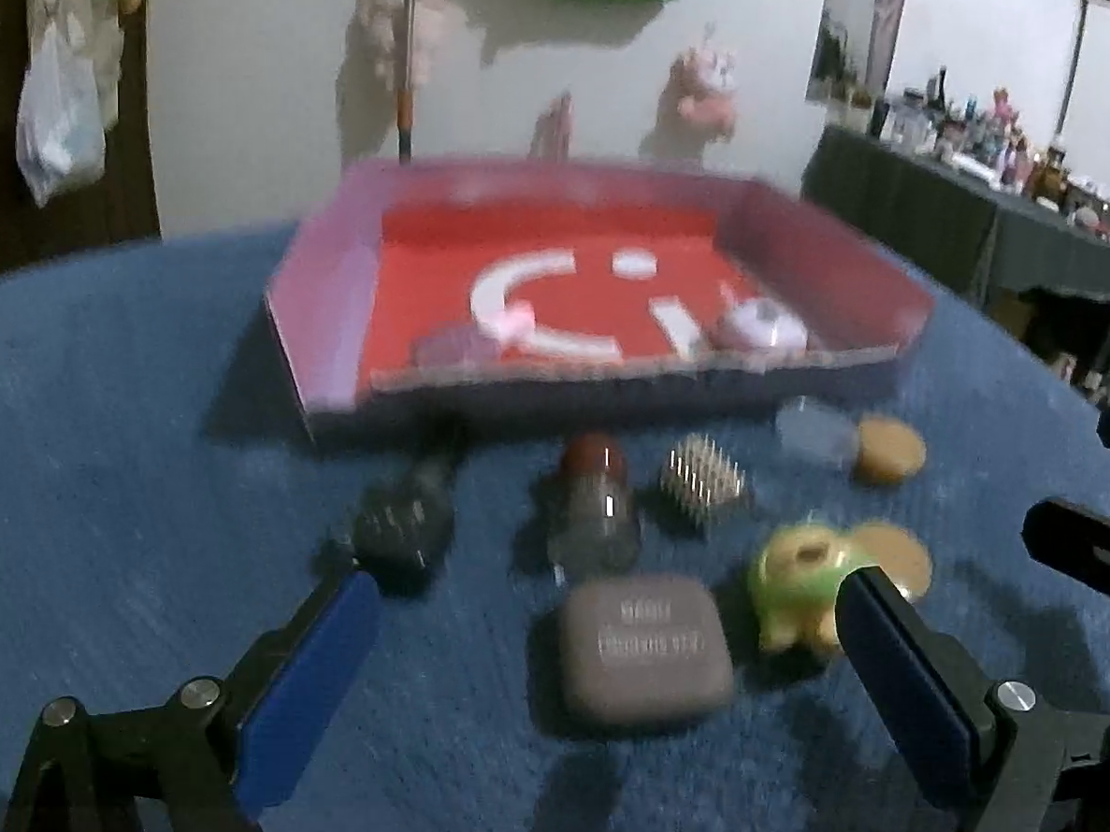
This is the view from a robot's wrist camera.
If the green toy located at (800, 575) stays put, does the pink nail-polish bottle located at (459, 345) need a nudge closer to the camera or farther from the camera to meet it?
Answer: closer
With the white round gadget located at (757, 329) as the destination, does the green toy located at (800, 575) travel closer to the camera or farther from the camera?
Answer: farther
Along the camera's depth axis, is the dark watch located at (403, 517) farther or closer than the white round gadget located at (757, 329)?
Answer: closer
Is the measured width of the spiky block located at (702, 479) below 3 inches?
Answer: Yes.
When the red-capped bottle located at (596, 504) is moved to the dark watch located at (403, 517), does it go right or left in the photo?
Answer: left
For the pink nail-polish bottle located at (459, 345) to reach the spiky block located at (702, 479), which vertical direction in the image does it need to move?
Answer: down
